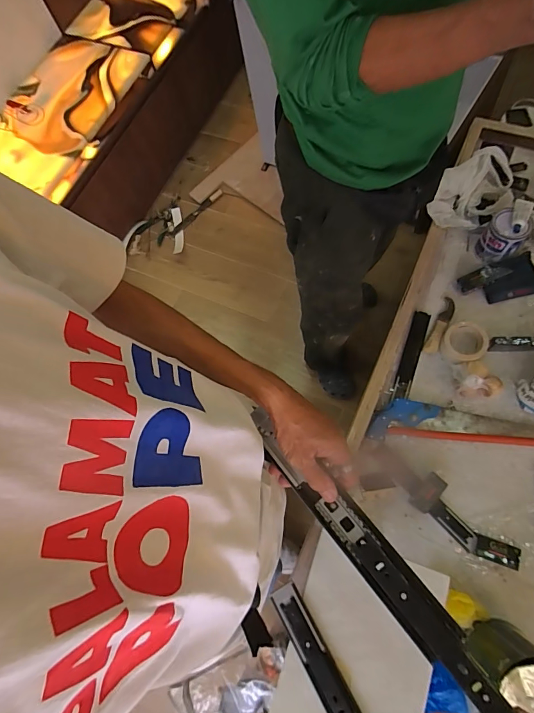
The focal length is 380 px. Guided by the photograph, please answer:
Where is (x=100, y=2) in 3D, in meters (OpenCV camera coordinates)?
(-0.651, -1.381, 1.475)

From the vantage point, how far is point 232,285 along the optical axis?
1578 mm

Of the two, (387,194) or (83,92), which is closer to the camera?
(387,194)

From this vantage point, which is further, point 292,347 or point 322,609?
point 292,347

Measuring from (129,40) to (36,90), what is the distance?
0.385 meters

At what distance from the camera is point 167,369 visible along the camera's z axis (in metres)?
0.284

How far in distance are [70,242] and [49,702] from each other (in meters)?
0.269

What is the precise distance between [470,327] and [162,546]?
3.299 ft

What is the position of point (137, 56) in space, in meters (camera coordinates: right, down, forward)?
(-0.471, -1.087, 1.367)

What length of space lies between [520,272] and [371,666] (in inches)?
41.25

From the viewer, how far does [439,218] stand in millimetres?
1116

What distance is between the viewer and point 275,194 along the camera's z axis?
1.595m

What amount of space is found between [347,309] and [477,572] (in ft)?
2.153

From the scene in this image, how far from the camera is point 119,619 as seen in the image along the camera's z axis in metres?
0.197

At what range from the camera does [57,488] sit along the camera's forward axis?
178 mm

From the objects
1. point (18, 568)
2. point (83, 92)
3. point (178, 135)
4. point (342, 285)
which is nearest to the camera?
point (18, 568)

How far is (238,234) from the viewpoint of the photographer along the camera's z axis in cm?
162.2

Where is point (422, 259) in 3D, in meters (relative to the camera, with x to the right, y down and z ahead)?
(0.459, -0.287, 1.114)

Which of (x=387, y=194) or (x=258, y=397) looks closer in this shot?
(x=258, y=397)

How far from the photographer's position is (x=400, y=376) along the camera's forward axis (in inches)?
39.74

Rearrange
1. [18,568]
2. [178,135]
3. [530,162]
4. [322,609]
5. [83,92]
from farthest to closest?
[178,135] → [83,92] → [530,162] → [322,609] → [18,568]

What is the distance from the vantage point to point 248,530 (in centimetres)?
32.6

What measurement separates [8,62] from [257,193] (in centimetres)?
98.2
